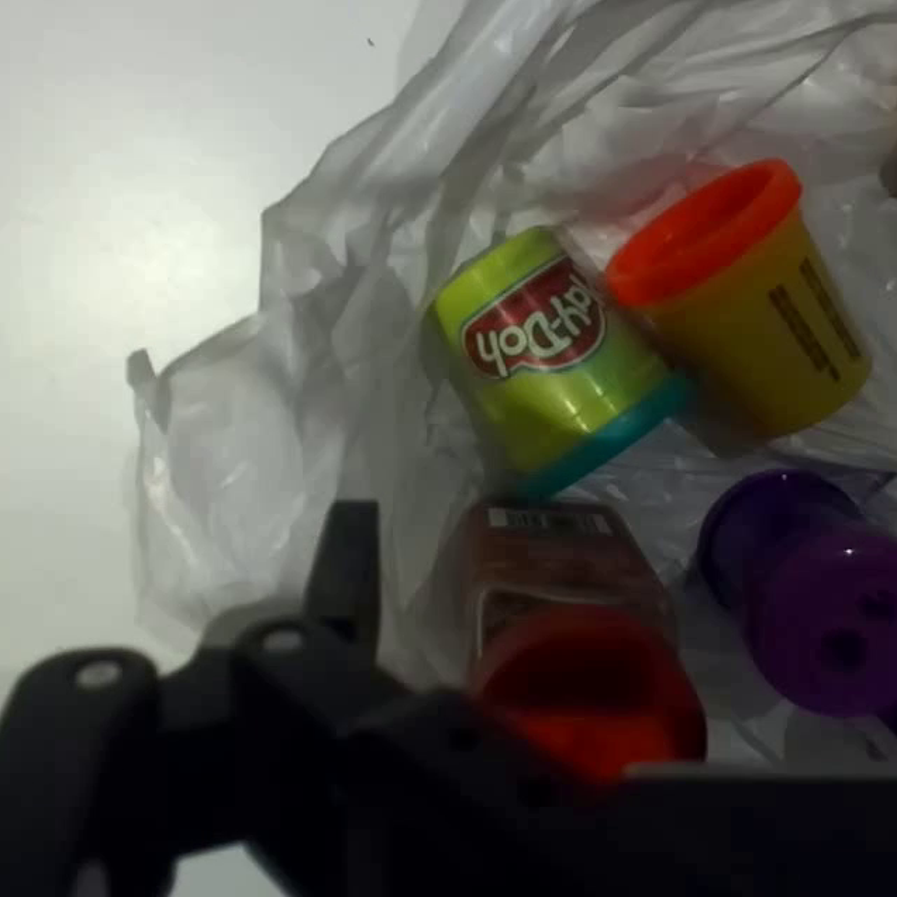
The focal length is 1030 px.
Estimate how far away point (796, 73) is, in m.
0.26
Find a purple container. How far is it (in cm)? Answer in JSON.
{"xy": [820, 582], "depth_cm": 23.3}
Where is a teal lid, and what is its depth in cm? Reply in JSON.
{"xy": [669, 394], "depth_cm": 24.0}
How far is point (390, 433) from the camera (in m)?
0.26
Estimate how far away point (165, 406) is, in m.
0.18
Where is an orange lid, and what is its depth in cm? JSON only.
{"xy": [707, 230], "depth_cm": 24.9}
